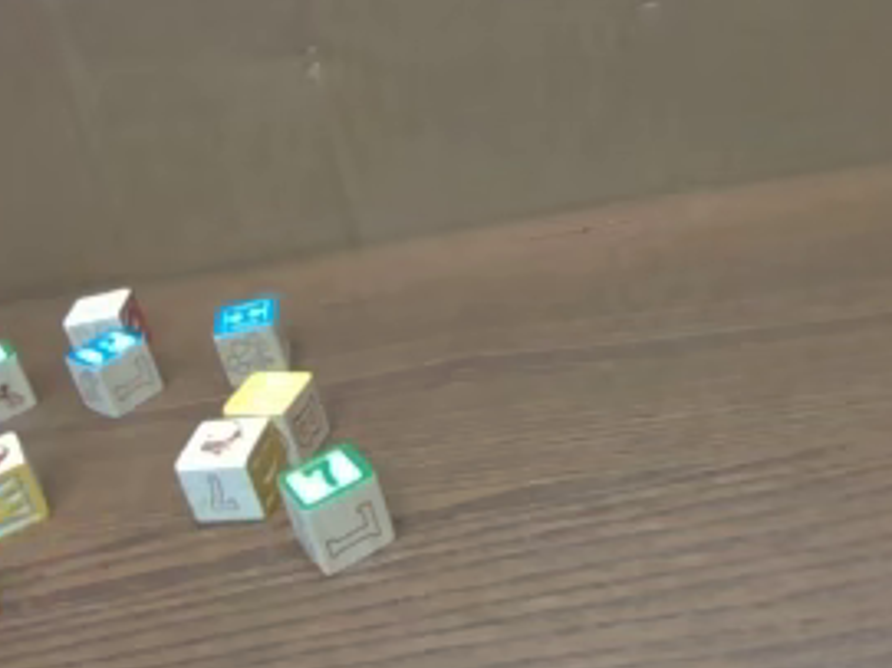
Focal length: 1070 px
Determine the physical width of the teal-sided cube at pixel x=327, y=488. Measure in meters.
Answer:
I'd estimate 0.033 m.
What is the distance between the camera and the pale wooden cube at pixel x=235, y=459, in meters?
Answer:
The camera is 0.415 m from the pale wooden cube at pixel x=235, y=459.
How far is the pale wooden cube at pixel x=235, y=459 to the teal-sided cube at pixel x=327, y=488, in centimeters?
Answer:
Estimated: 5.3 cm.
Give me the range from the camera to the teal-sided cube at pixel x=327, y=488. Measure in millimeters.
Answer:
About 383 mm.
